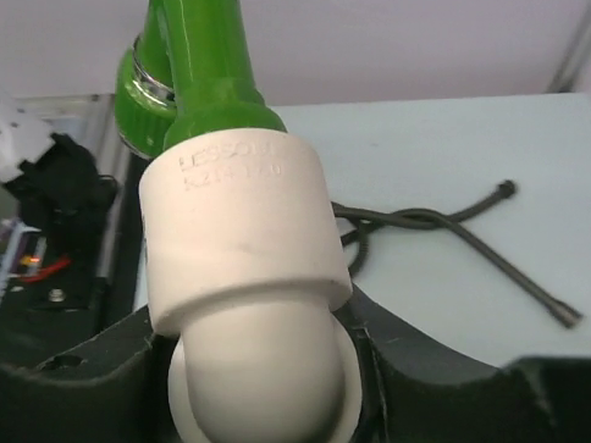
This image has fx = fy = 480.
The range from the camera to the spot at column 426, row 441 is 2.2 inches.
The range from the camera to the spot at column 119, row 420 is 2.4 inches.
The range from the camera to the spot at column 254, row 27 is 28.2 inches.
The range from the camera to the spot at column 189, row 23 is 4.2 inches.
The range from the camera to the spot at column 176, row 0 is 4.4 inches.
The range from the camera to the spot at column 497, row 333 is 20.6 inches.
